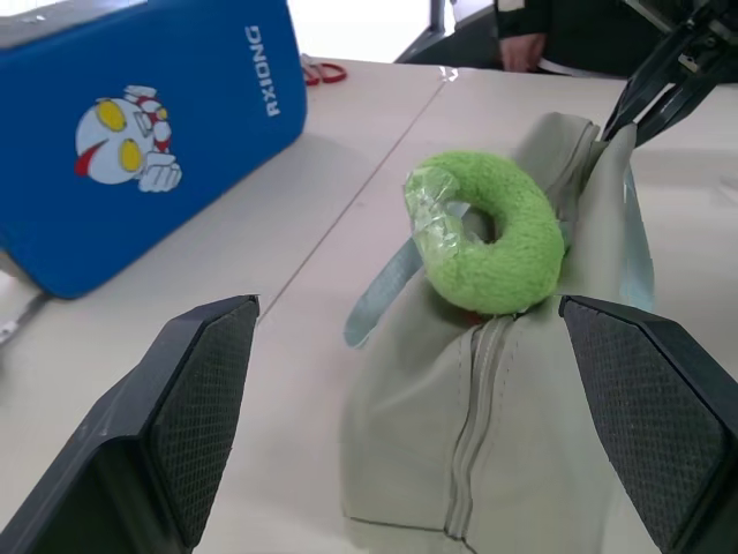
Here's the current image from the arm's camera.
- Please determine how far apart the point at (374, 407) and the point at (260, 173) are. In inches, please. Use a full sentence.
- The 3D distance between the point at (374, 407) and the point at (260, 173) comes to 16.4 inches.
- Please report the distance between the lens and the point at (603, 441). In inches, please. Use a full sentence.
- Measured from the camera, the point at (603, 441) is 3.3 inches away.
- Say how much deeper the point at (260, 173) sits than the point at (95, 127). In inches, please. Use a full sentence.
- Depth-wise, the point at (260, 173) exceeds the point at (95, 127) by 6.7 inches.
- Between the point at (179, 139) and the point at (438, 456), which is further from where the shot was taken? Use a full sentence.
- Between the point at (438, 456) and the point at (179, 139), the greater distance from the camera belongs to the point at (179, 139).
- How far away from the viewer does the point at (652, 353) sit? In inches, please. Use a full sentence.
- The distance between the lens and the point at (652, 353) is 2.8 inches.
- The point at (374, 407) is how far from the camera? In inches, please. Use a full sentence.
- From where the picture was taken, the point at (374, 407) is about 6.5 inches away.
